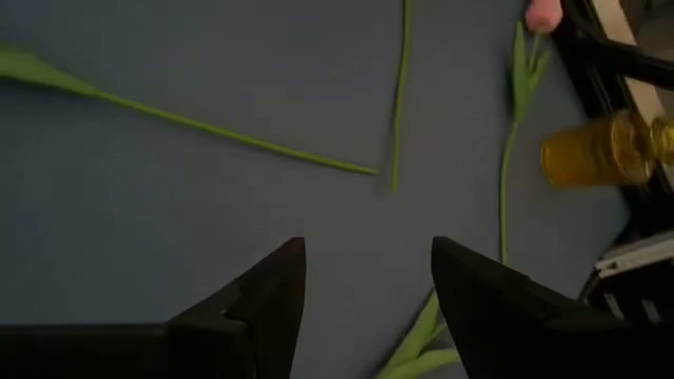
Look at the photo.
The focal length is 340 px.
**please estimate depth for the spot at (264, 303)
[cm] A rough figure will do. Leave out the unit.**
6

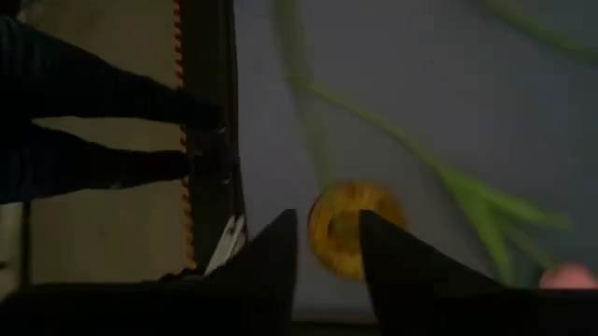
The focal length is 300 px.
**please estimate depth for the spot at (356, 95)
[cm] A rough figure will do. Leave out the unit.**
31

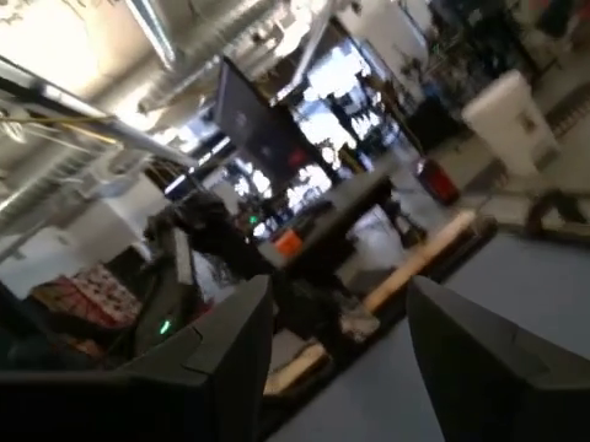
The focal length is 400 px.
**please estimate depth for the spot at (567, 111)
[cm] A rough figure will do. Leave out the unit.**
318

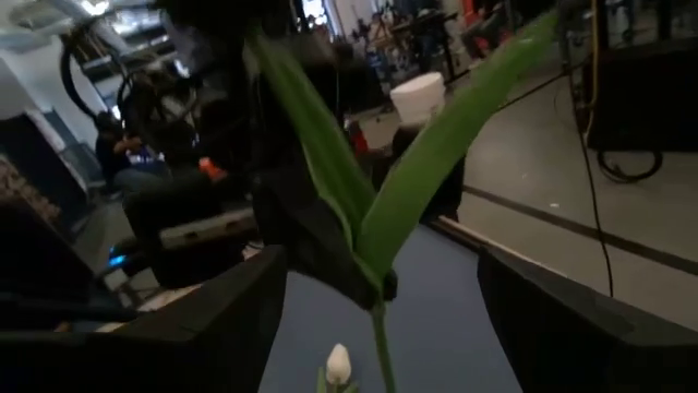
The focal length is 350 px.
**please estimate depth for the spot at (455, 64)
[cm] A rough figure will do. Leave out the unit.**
461

